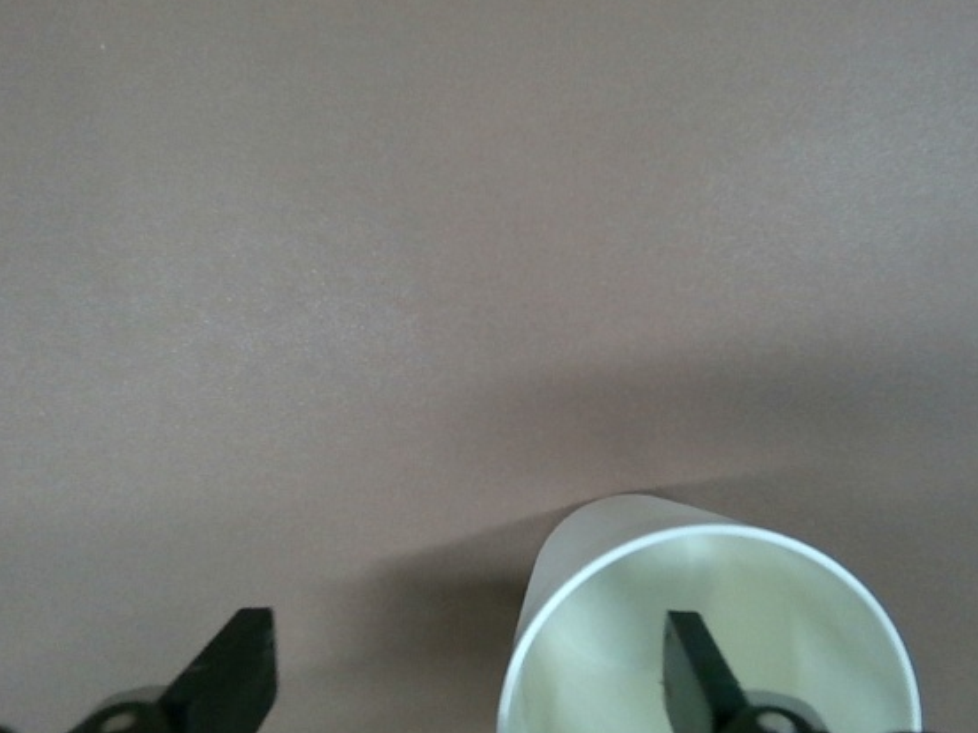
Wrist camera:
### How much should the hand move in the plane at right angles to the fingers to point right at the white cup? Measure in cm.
8.3 cm right, 0.0 cm up

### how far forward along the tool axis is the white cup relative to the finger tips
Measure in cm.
about 1.0 cm

